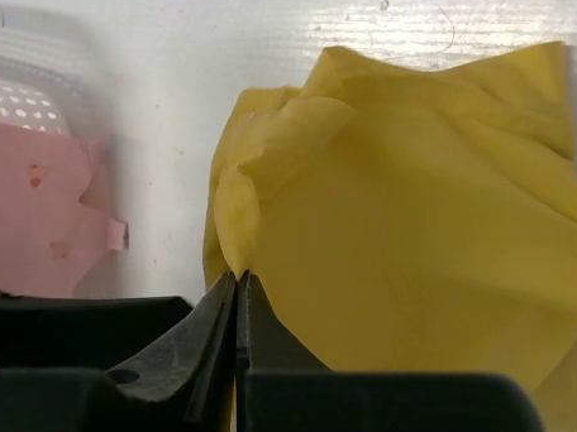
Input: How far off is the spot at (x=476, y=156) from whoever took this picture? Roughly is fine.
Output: 0.19 meters
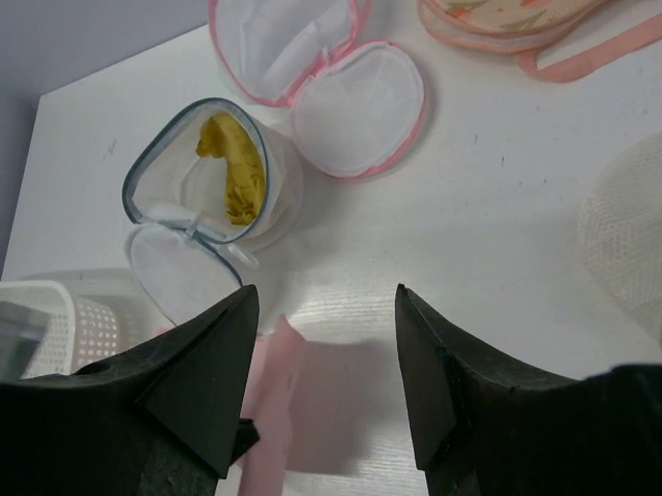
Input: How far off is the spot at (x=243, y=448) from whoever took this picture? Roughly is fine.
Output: 0.28 meters
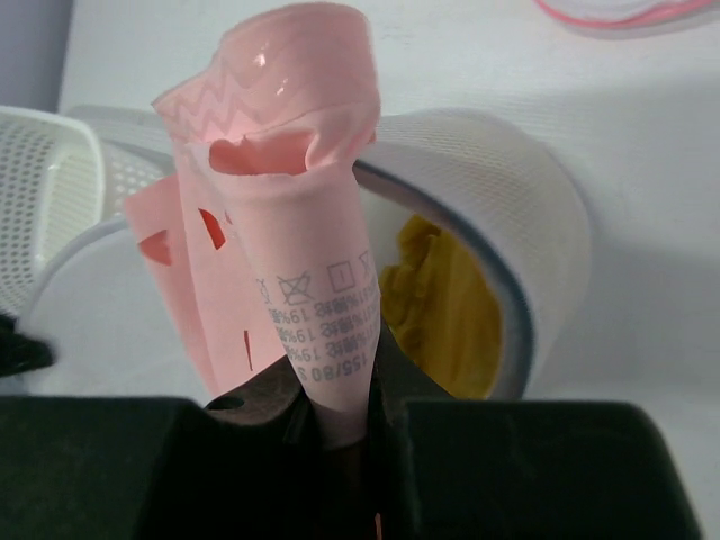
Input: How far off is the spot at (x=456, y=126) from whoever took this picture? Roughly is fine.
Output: 0.28 meters
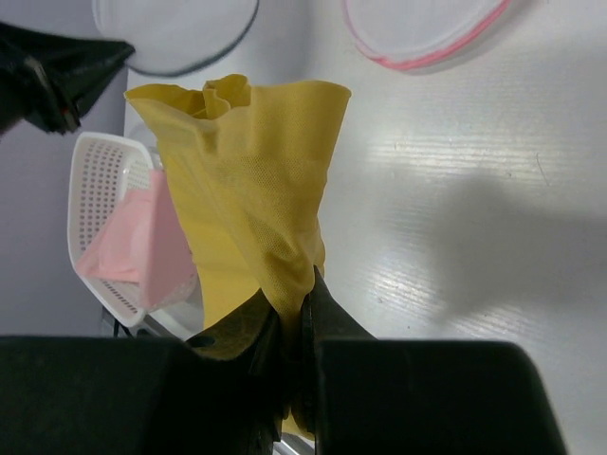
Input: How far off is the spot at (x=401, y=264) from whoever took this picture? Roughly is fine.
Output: 0.30 meters
